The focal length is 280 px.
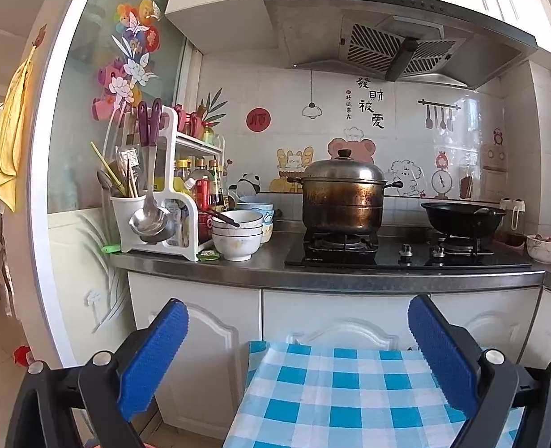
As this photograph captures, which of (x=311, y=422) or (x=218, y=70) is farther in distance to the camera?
(x=218, y=70)

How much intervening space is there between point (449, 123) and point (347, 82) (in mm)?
488

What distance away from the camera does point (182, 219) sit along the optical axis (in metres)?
0.66

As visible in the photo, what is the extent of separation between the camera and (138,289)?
2.312ft

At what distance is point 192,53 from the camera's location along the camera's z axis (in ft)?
3.43

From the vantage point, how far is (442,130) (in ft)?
3.21

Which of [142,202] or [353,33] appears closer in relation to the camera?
[142,202]

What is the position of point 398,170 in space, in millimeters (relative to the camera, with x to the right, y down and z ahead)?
(504, -224, 1038)

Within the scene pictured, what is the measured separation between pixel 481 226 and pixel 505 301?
24.7 centimetres

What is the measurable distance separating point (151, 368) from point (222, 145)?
998 mm

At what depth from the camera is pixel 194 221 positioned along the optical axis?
64.1 cm

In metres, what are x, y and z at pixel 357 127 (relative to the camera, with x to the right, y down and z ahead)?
(0.334, -0.397, 1.045)

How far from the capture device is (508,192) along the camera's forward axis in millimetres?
920

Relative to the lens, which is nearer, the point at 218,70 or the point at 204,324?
the point at 204,324

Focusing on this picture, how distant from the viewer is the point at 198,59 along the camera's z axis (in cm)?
108.8

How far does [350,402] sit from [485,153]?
1.18 meters

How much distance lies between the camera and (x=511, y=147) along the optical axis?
0.88m
